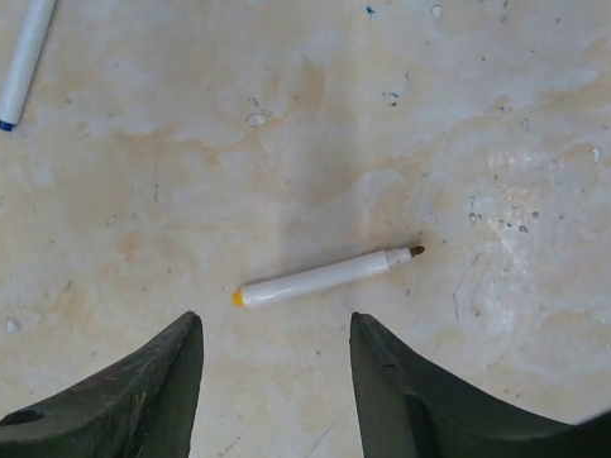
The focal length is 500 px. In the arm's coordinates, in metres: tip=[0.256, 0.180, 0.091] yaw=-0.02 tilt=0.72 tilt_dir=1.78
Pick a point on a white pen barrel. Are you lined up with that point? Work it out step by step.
White pen barrel: at (39, 13)
Going straight down, the gripper lands at: (314, 274)
Offset right in the image ≈ -0.123 m
Offset up in the image ≈ 0.115 m
Image right, in the arm's axes = (cos(yaw), sin(yaw)) = (cos(-0.02), sin(-0.02)) = (1.000, -0.020)
Image up, in the arm's axes = (-sin(yaw), cos(yaw)) = (0.020, 1.000)
Move = offset right × image right + offset up × image up = -0.123 × (1.000, -0.020) + 0.115 × (0.020, 1.000) = (-0.121, 0.117) m
Target = tip + move = (0.256, 0.180) + (-0.121, 0.117) = (0.135, 0.297) m
Length of the move = √((-0.121)² + 0.117²) = 0.168 m
Lined up (within 0.02 m)? 0.168 ≥ 0.02, so no
